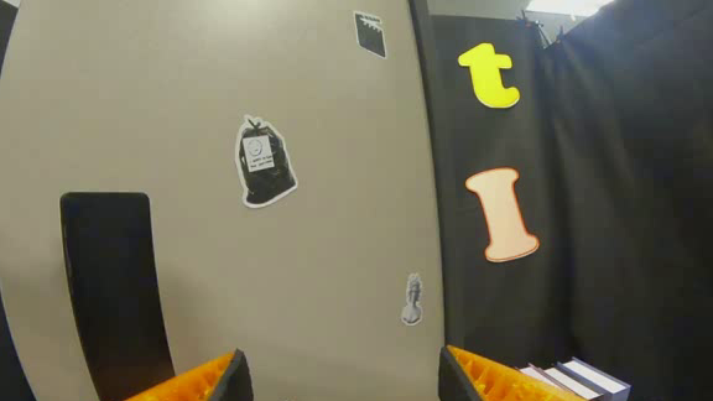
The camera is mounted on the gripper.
point x=550, y=128 ↔ point x=638, y=45 distance (centimetres):
50.0
true distance point x=573, y=314 to point x=561, y=296 (centimetres):
8.3
point x=612, y=213 camera depth (centimetres):
104.8
camera depth of point x=643, y=45 (centimetres):
87.0
distance camera to point x=638, y=45 (centimetres):
89.2
measured depth of point x=573, y=314 (centimetres):
108.6
real distance point x=524, y=239 to point x=612, y=213 (centimetres):
29.7
